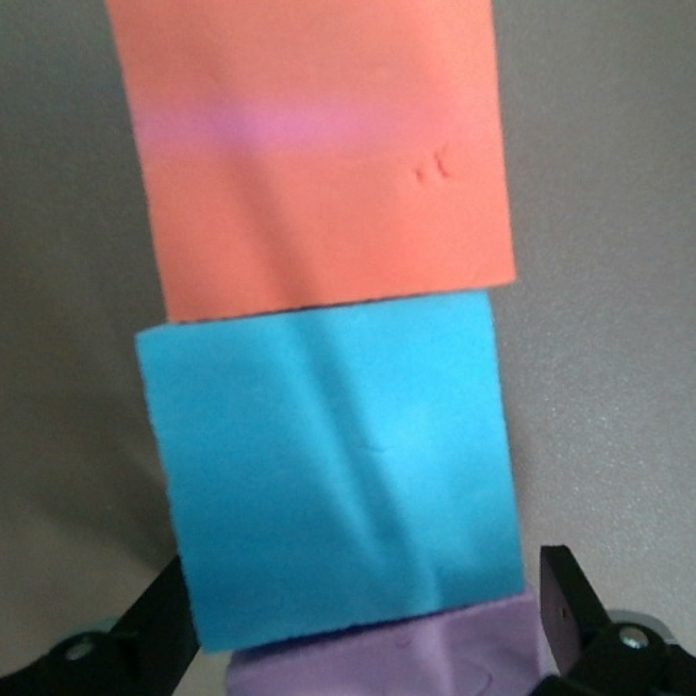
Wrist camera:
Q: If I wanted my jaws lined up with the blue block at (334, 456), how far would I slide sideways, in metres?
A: left: 0.004 m
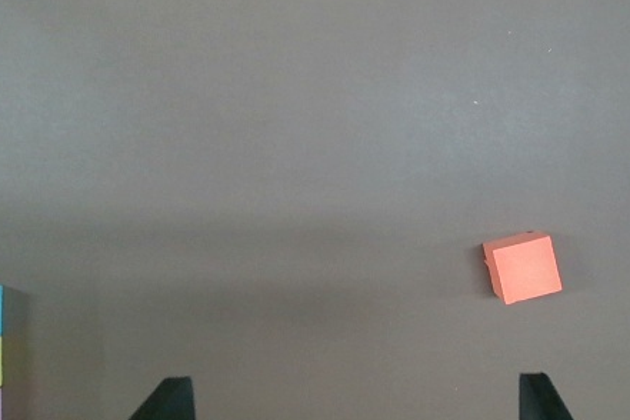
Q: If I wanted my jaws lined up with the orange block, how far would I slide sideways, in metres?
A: right: 0.143 m
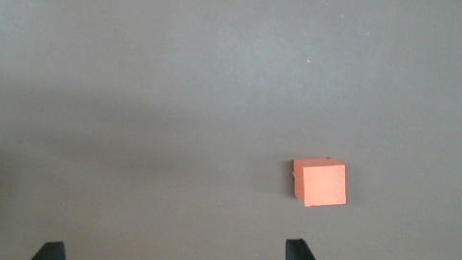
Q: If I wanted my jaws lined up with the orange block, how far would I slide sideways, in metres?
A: right: 0.183 m
